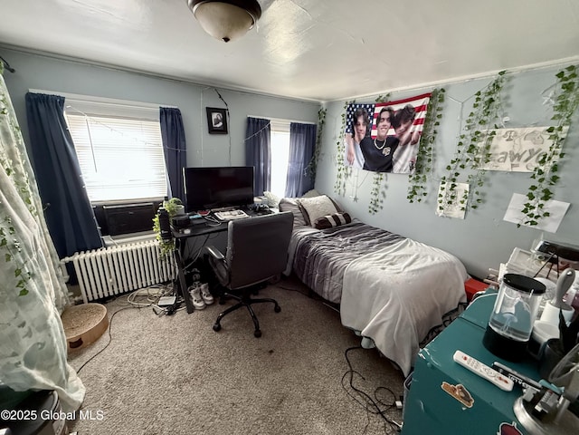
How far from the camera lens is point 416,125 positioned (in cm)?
247

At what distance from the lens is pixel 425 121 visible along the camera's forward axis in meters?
2.42

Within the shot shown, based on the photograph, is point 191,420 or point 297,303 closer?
point 191,420

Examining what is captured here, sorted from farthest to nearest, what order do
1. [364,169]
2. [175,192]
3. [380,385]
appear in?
[364,169], [175,192], [380,385]

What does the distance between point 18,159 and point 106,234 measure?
1.00 m

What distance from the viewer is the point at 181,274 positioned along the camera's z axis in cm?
218

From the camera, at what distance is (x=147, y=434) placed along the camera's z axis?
1.25 metres

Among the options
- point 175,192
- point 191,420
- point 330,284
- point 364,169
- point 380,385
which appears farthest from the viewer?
point 364,169

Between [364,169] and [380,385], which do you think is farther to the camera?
[364,169]

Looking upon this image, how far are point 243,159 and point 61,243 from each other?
80.8 inches

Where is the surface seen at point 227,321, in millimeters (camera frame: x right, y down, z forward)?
(-580, 969, 2113)

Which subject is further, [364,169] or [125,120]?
[364,169]

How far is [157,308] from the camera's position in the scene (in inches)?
87.4

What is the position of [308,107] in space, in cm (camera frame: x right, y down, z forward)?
(30, -168, 345)

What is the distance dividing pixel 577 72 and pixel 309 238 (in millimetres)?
2404

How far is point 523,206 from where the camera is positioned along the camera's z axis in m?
1.92

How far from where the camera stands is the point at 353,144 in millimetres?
3148

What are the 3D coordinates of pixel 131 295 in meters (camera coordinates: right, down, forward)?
(-1.66, 0.82, 2.38)

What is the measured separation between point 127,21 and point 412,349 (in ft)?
8.89

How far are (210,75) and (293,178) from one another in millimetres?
1748

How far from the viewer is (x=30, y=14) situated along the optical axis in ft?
4.18

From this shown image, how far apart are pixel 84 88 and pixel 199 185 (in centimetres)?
125

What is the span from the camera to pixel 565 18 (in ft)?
3.77
